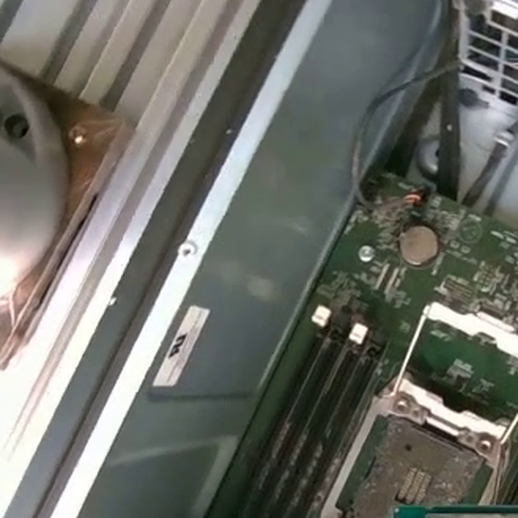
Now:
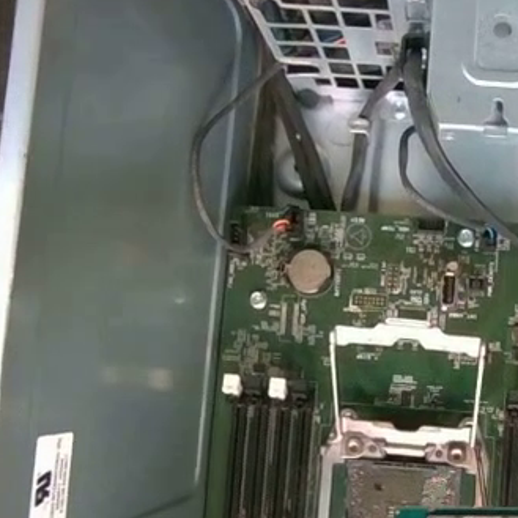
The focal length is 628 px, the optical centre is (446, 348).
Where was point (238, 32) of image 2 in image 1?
[434, 23]
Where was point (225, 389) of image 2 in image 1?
[315, 318]
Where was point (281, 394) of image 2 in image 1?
[359, 339]
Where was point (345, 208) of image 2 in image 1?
[465, 202]
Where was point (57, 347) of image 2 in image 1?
[229, 240]
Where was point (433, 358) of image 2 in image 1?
[494, 357]
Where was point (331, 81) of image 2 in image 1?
[496, 92]
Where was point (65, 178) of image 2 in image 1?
[287, 111]
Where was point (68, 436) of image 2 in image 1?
[206, 313]
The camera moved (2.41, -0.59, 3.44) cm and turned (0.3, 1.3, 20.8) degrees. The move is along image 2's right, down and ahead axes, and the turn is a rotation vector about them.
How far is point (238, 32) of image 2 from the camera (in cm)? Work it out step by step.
In image 1: (434, 23)
Lens distortion: small
Without the rotation = (434, 23) rotated by (-0.3, -1.3, -20.8) degrees = (306, 54)
Disparity in x = 306 − 238 = 68 px
Pixels from centre = 306 − 446 = -140 px
Depth = (focal length × move right − pixels from centre × move ahead) / disparity = (628 × 2.41 − (-140) × 3.44) / 68 = (1513.48 − (-481.6)) / 68 = 1995.08 / 68 = 29.3 cm
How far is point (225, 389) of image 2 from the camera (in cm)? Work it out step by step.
In image 1: (315, 318)
Lens distortion: small
Without the rotation = (315, 318) rotated by (-0.3, -1.3, -20.8) degrees = (299, 372)
Disparity in x = 299 − 225 = 74 px
Pixels from centre = 299 − 446 = -147 px
Depth = (focal length × move right − pixels from centre × move ahead) / disparity = (628 × 2.41 − (-147) × 3.44) / 74 = (1513.48 − (-505.68)) / 74 = 2019.16 / 74 = 27.3 cm
